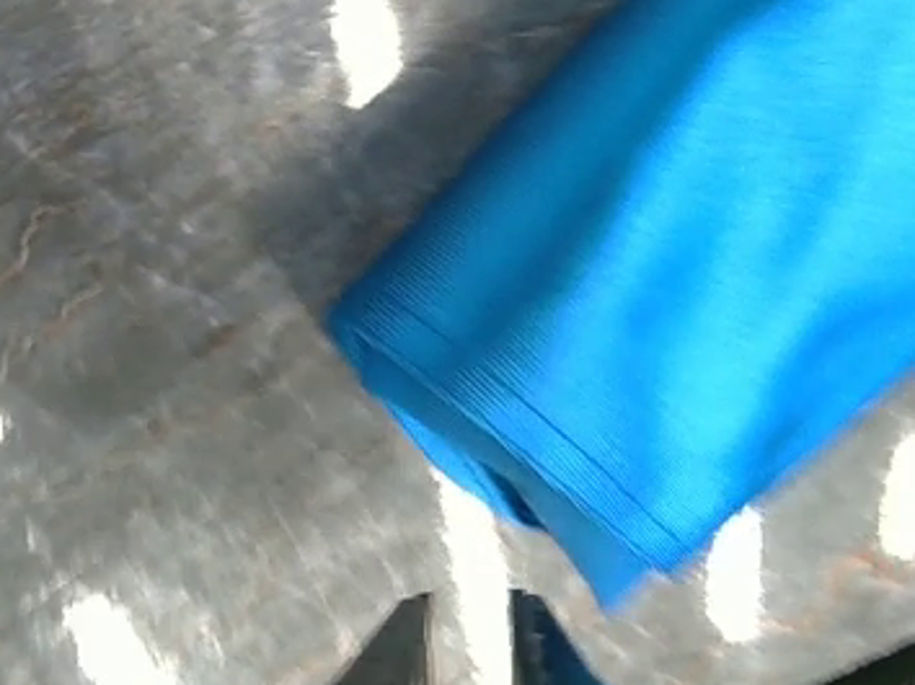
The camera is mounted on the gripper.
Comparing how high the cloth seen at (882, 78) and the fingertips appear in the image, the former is higher.
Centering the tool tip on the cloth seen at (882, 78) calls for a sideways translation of 5.3 cm to the right.
